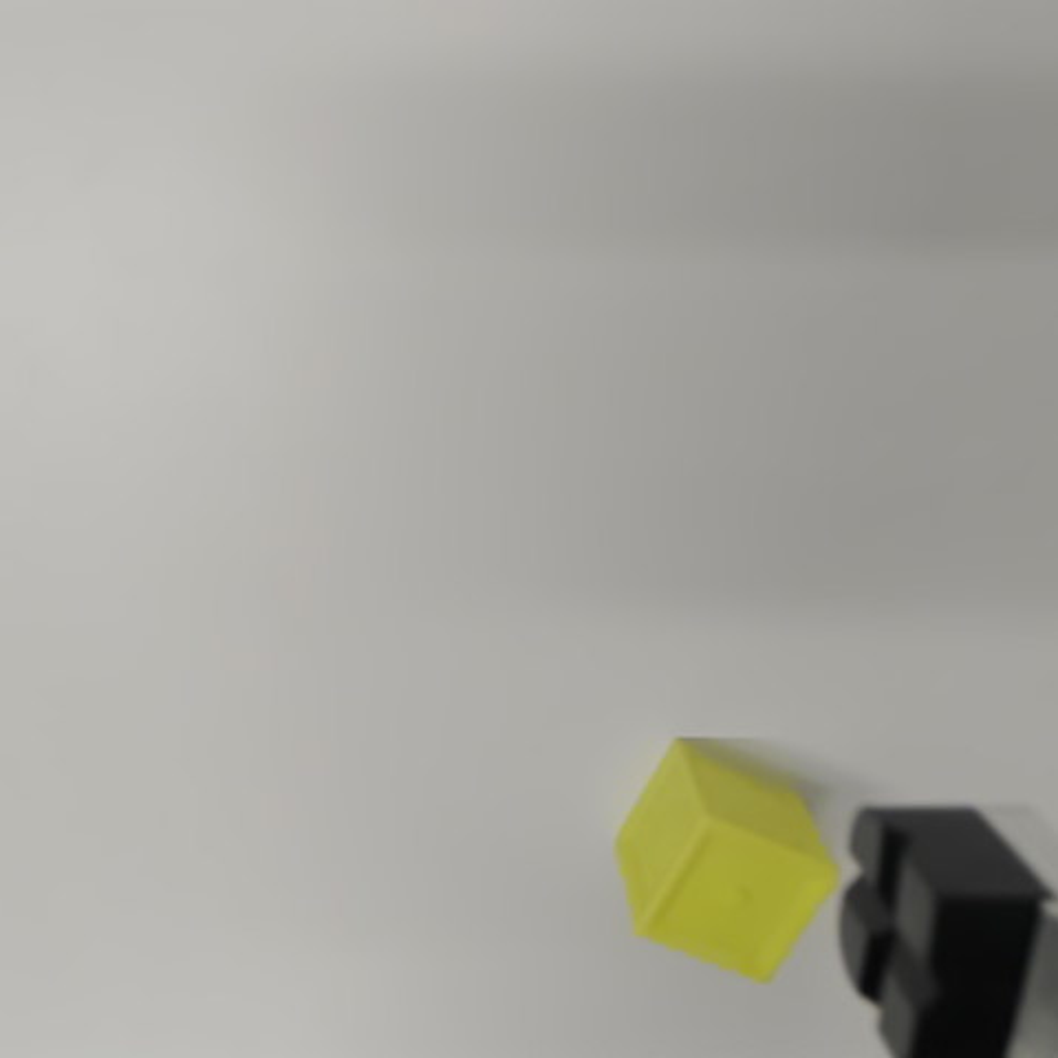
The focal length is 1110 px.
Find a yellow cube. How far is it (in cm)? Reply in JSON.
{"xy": [724, 860], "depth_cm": 39.2}
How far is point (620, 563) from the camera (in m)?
0.416
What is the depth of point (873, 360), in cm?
39.0
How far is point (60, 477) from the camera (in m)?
0.411
